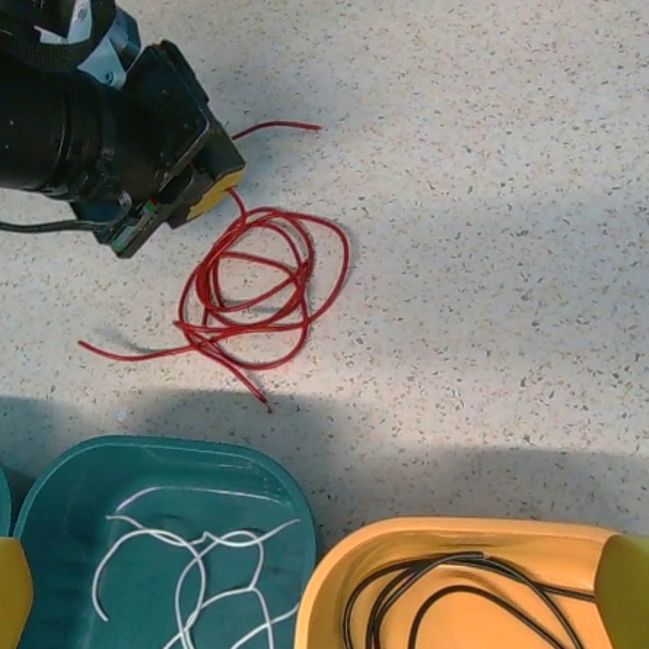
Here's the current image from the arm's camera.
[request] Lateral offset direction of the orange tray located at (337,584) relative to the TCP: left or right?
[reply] right
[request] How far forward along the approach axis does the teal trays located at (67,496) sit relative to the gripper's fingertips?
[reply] 18.3cm
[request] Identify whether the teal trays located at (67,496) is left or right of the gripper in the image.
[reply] left
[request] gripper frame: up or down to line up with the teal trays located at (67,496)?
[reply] down
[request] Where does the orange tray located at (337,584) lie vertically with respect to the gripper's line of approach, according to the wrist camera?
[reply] 13.7cm down
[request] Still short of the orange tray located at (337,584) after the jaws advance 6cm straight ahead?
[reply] yep
